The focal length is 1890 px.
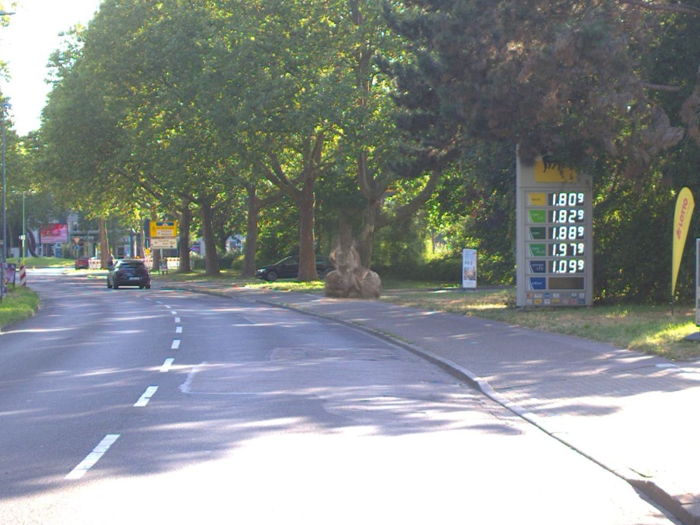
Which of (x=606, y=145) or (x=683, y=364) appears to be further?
(x=606, y=145)

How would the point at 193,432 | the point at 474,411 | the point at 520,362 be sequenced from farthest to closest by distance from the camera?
the point at 520,362 → the point at 474,411 → the point at 193,432

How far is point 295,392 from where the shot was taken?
67.6ft

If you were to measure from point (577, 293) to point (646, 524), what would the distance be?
33375 millimetres

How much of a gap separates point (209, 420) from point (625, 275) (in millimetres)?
29947

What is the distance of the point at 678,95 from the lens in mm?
39137

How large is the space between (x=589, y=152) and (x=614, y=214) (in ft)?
9.23

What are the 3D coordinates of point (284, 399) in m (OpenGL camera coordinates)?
(-0.68, -1.42, -19.69)

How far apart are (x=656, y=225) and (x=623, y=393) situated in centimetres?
2330

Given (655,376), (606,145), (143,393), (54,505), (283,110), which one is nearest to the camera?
(54,505)

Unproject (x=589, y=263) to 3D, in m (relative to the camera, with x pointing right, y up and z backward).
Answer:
(5.59, -0.01, -44.12)

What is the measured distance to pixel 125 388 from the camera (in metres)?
21.4

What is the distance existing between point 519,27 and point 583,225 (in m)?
8.99

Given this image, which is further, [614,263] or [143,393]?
[614,263]

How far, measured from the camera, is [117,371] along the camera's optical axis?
24.9 meters

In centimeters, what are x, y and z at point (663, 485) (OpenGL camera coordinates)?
(205, -145, -1235)

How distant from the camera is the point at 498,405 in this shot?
19.8 meters

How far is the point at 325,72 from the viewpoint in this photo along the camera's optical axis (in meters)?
75.4

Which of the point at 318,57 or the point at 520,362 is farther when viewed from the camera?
the point at 318,57

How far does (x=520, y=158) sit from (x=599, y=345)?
18316 mm

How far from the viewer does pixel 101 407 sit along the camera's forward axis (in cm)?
1873

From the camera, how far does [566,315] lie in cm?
3860

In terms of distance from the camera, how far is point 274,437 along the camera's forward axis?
15.7m
